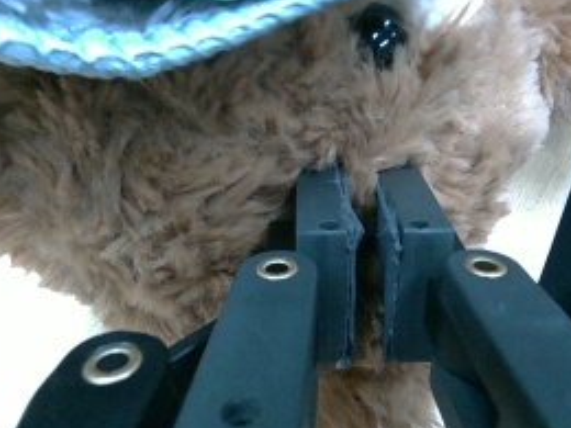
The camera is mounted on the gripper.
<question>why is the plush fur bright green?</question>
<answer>the fur isn't green, it's brown.</answer>
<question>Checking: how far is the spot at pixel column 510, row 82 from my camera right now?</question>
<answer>Roughly 121 mm</answer>
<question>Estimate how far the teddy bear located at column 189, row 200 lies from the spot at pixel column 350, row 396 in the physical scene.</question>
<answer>Roughly 57 mm</answer>
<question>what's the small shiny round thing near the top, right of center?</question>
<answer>a black plastic eye or nose</answer>
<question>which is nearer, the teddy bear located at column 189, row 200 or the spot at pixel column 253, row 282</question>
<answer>The spot at pixel column 253, row 282</answer>
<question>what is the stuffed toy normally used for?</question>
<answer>it's normally used for cuddling and playing with.</answer>
